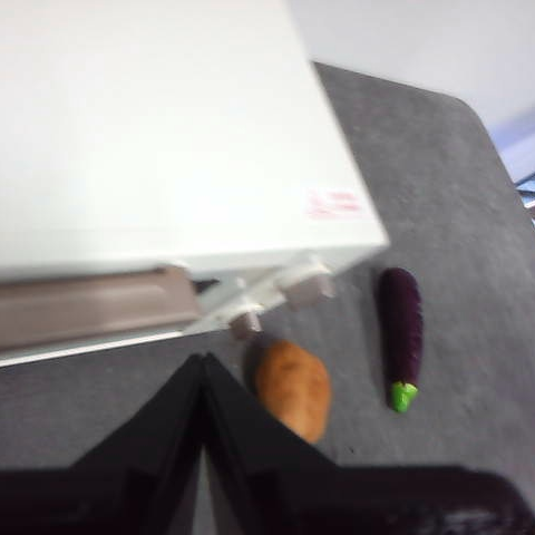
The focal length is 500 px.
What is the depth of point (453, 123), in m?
0.901
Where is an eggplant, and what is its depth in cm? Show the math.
Position in the image: (399, 295)
Edges: (396, 267), (409, 404)
Span in the image = √((409 − 396)² + (404 − 267)²) = 138 px
Actual span ≈ 15.9 cm
Depth = focal length × actual span / span in the image = 500 × 15.9 / 138 = 57.6 cm
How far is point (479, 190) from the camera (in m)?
0.846
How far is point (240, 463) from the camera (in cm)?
8.0
